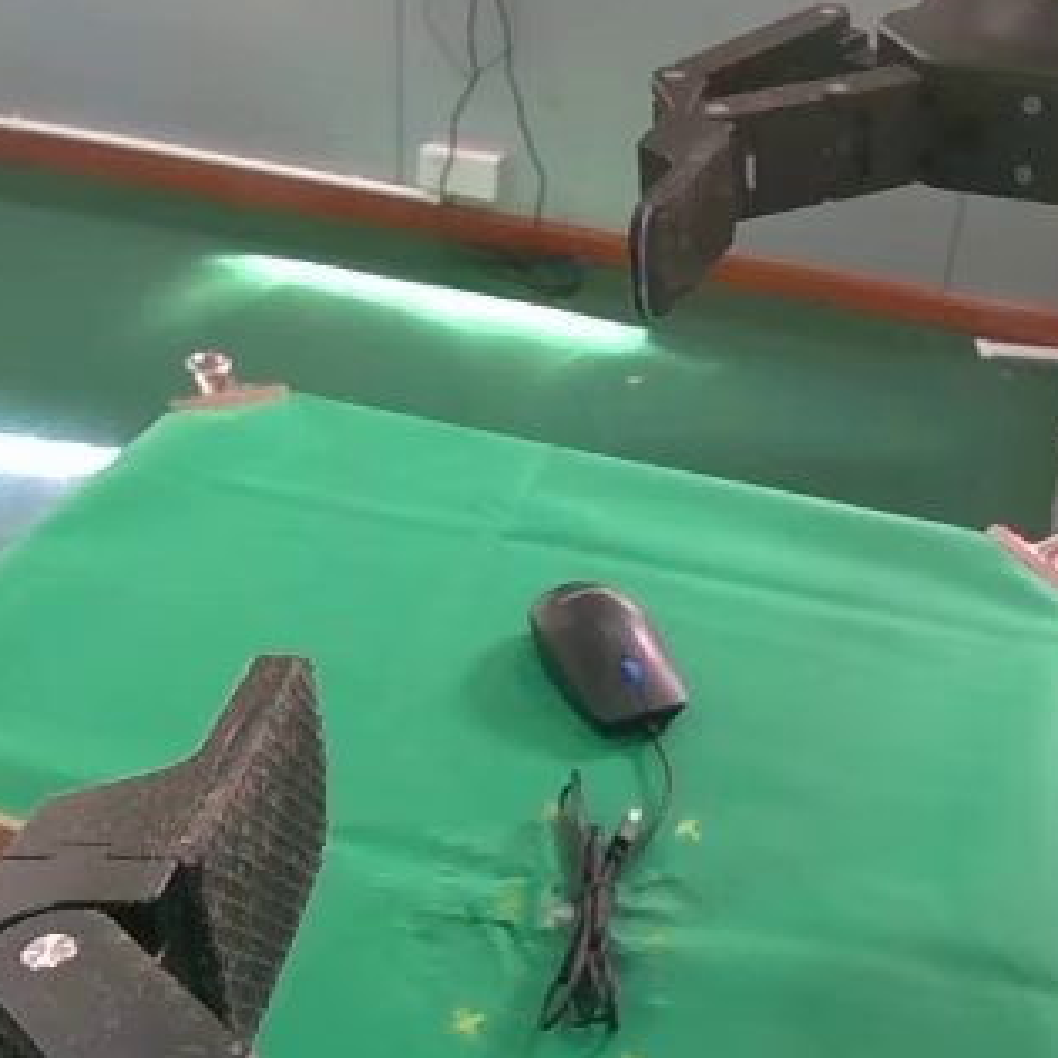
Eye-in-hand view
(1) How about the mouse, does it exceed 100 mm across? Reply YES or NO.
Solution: NO
